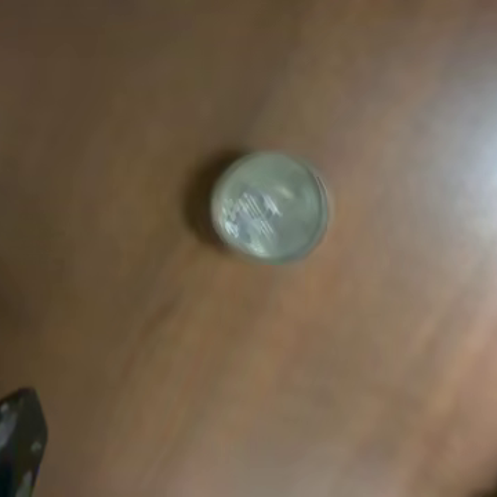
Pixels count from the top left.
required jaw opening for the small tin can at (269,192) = 7.9 cm
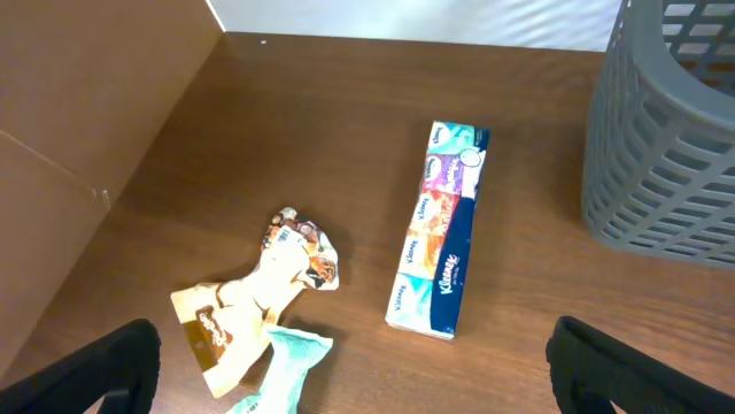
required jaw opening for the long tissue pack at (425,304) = 6.9 cm
